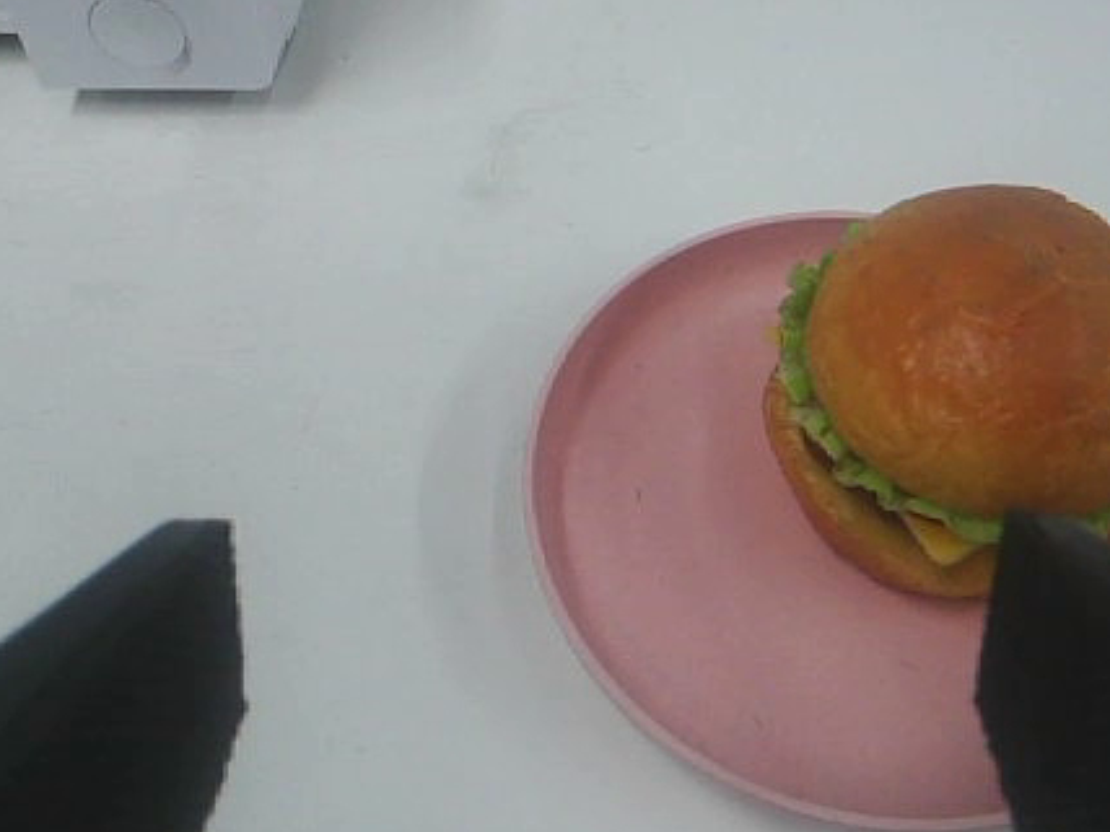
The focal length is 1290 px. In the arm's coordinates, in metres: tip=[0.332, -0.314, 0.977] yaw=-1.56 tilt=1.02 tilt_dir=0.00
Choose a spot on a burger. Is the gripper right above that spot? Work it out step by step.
Burger: pixel (986, 379)
Going straight down, the gripper lands: below the image
Gap right in the image ≈ 0.103 m
Gap up in the image ≈ 0.131 m
Image right, in the arm's axes = (cos(yaw), sin(yaw)) = (cos(-1.56), sin(-1.56)) = (0.011, -1.000)
Image up, in the arm's axes = (-sin(yaw), cos(yaw)) = (1.000, 0.011)
Move = gap right · image right + gap up · image up = 0.103 · (0.011, -1.000) + 0.131 · (1.000, 0.011) = (0.132, -0.102) m
New position = tip + move = (0.332, -0.314) + (0.132, -0.102) = (0.464, -0.416) m
Length of the move = √(0.132² + (-0.102)²) = 0.167 m
Lined up (within 0.02 m)? 0.167 ≥ 0.02, so no
